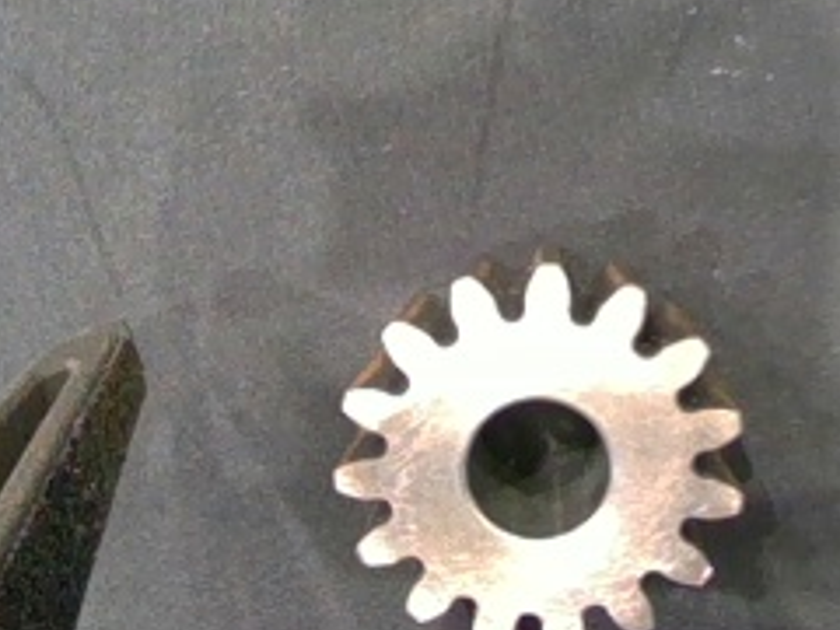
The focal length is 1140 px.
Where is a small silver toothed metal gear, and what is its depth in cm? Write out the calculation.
Location: (596, 372)
Endpoints: (360, 542), (708, 385)
Size in the image = √((708 - 360)² + (542 - 385)²) = 382 px
Physical size ≈ 4.0 cm
Depth = focal length · physical size / size in the image = 1140 · 4.0 / 382 = 11.9 cm
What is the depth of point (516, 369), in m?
0.115
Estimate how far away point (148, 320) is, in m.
0.140
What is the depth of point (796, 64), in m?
0.129
